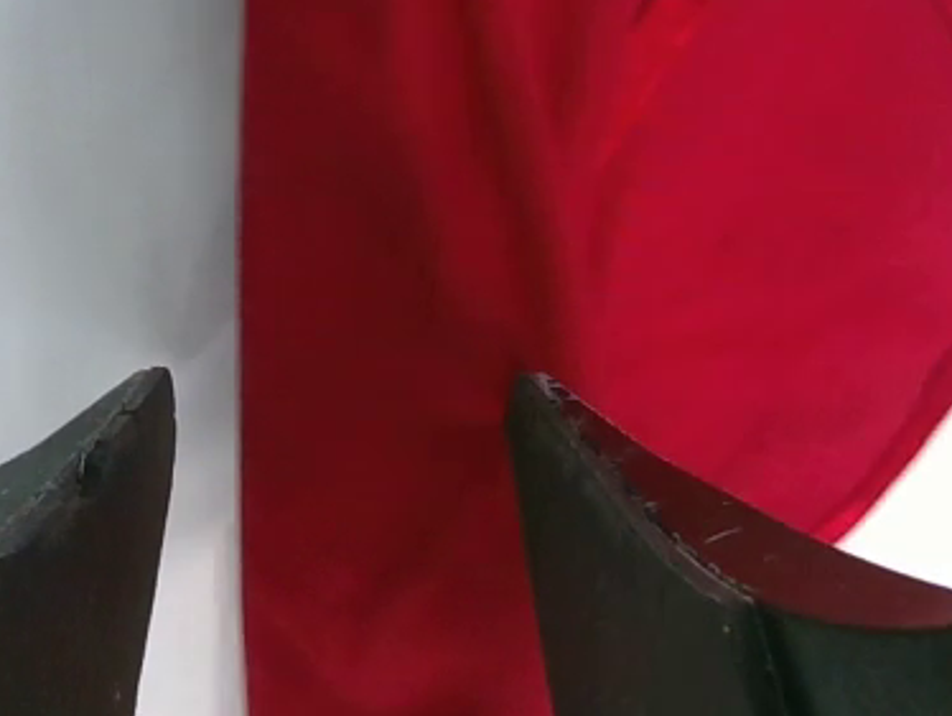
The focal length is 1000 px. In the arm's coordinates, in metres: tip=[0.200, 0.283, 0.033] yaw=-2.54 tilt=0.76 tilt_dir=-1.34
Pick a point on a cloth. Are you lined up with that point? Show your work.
Cloth: at (660, 100)
Spot straight below the gripper: (332, 390)
Offset right in the picture ≈ 0.062 m
Offset up in the picture ≈ 0.043 m
Picture right, in the arm's axes = (cos(yaw), sin(yaw)) = (cos(-2.54), sin(-2.54)) = (-0.824, -0.566)
Picture up, in the arm's axes = (-sin(yaw), cos(yaw)) = (0.566, -0.824)
Move = offset right · picture right + offset up · picture up = 0.062 · (-0.824, -0.566) + 0.043 · (0.566, -0.824) = (-0.027, -0.071) m
New position = tip + move = (0.200, 0.283) + (-0.027, -0.071) = (0.173, 0.212) m
Distance to move = √((-0.027)² + (-0.071)²) = 0.076 m
Lined up (within 0.02 m)? 0.076 ≥ 0.02, so no
